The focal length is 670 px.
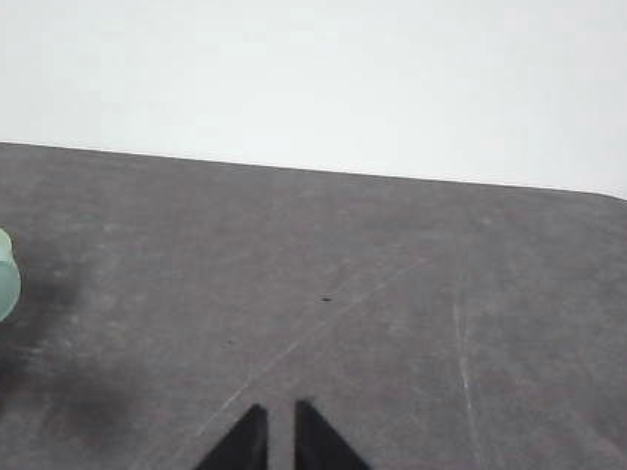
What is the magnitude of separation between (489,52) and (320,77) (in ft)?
0.55

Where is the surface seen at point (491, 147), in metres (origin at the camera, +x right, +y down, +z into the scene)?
(0.189, -0.093, 0.729)

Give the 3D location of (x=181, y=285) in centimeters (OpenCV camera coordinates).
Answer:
(-9.3, 3.5, 46.4)

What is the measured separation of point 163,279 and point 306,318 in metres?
0.11

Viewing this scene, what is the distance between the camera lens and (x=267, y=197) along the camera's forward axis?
643mm

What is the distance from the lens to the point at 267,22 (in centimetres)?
66.7

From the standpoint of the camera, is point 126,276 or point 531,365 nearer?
point 531,365

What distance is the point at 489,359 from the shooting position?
0.43m

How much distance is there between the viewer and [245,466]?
94mm

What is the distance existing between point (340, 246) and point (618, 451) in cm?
26.5

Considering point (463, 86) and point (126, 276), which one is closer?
point (126, 276)

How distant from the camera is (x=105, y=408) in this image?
33.7cm

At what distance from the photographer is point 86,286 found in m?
0.45

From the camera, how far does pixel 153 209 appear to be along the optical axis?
0.58 m

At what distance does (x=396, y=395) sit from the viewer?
0.38 meters

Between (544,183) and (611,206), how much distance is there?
73 millimetres

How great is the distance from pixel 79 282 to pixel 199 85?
0.31 meters

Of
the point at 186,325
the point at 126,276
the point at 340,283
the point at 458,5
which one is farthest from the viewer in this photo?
the point at 458,5

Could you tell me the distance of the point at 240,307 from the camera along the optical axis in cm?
44.7

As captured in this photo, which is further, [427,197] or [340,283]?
[427,197]

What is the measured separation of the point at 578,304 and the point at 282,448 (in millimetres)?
288

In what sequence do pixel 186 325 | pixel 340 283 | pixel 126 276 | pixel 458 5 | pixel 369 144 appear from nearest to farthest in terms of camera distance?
pixel 186 325 < pixel 126 276 < pixel 340 283 < pixel 458 5 < pixel 369 144

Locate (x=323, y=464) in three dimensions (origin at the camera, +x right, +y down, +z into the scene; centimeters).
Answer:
(0.2, 3.3, 9.5)
